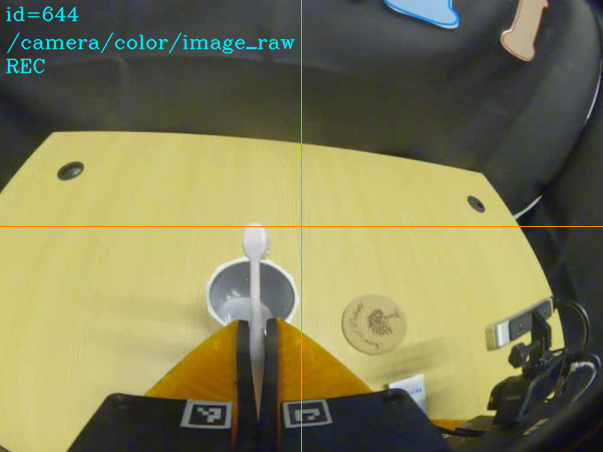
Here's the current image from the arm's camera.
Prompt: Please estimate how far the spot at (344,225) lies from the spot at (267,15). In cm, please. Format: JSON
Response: {"value_cm": 48.5}

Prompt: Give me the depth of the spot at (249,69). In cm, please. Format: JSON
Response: {"value_cm": 48.7}

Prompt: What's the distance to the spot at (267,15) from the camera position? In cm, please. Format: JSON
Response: {"value_cm": 39.9}

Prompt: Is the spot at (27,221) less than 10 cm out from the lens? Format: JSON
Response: {"value": false}

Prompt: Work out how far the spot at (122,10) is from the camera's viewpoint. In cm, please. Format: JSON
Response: {"value_cm": 32.1}

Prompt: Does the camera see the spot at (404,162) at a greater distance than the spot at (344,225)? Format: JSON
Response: {"value": true}

